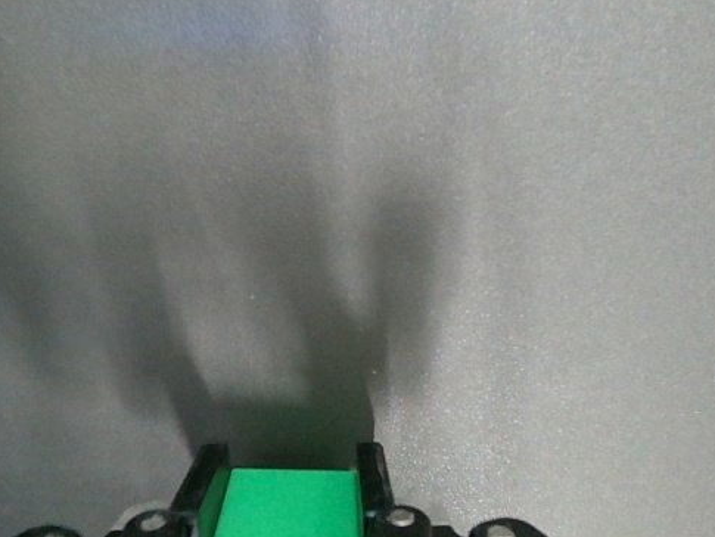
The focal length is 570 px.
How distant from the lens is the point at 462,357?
15.4cm

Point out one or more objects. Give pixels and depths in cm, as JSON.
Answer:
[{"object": "green cube", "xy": [282, 536], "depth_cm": 12.3}]

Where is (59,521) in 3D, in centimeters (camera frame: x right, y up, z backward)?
(-8.9, -7.6, -16.4)

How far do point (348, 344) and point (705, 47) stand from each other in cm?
10.9

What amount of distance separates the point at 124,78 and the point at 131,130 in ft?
0.04

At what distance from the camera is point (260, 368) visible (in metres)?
0.15

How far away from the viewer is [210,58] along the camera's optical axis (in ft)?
0.43

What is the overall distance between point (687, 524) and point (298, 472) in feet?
0.39

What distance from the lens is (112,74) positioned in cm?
13.0

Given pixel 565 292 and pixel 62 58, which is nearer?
pixel 62 58

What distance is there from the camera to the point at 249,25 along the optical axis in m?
0.13

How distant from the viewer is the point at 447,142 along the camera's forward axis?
0.451 feet

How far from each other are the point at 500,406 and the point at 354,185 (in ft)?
0.24

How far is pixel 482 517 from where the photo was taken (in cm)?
16.9

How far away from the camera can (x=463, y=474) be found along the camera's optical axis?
0.539 ft

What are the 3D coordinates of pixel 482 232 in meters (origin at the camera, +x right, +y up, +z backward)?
(0.031, 0.009, -0.144)

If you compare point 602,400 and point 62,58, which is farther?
point 602,400
